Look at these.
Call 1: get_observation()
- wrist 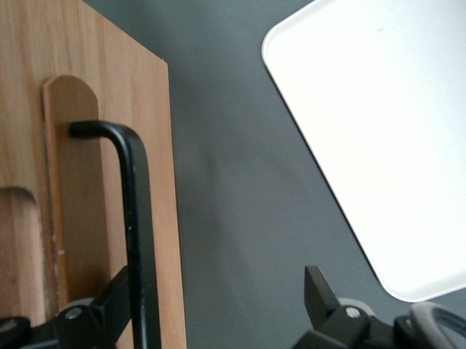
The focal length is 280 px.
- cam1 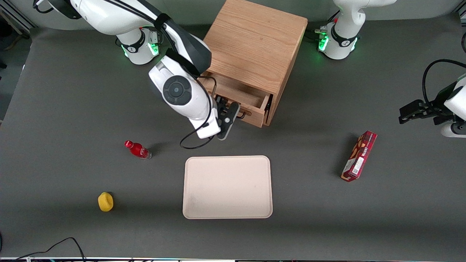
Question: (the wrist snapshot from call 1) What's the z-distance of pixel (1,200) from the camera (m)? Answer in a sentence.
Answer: The camera is 0.119 meters from pixel (1,200).

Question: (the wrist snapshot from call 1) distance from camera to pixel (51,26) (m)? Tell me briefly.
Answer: Maybe 0.139 meters.

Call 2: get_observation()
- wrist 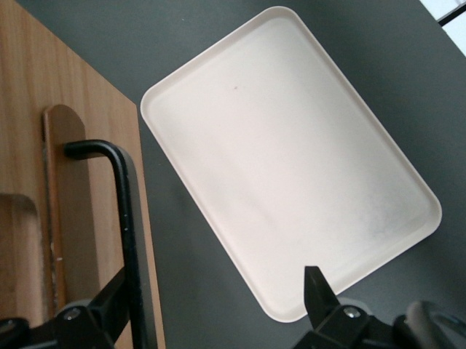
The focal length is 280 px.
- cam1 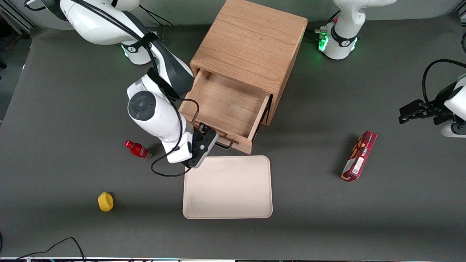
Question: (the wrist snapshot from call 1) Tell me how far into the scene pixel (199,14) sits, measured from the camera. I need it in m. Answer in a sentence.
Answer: Pixel (199,14) sits about 0.385 meters away.

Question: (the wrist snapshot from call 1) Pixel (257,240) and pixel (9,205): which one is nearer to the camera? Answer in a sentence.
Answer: Pixel (9,205) is in front.

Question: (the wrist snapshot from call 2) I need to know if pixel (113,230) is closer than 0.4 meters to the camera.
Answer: Yes

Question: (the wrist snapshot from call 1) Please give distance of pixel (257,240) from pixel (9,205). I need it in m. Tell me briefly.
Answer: Roughly 0.305 meters in a straight line.

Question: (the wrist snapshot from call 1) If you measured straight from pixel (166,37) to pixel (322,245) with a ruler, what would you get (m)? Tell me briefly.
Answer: Just about 0.360 meters.

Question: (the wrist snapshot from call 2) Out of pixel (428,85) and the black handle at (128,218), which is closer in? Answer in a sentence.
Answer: The black handle at (128,218) sits closer.

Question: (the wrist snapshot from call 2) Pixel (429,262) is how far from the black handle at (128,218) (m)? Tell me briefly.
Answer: approx 0.397 meters

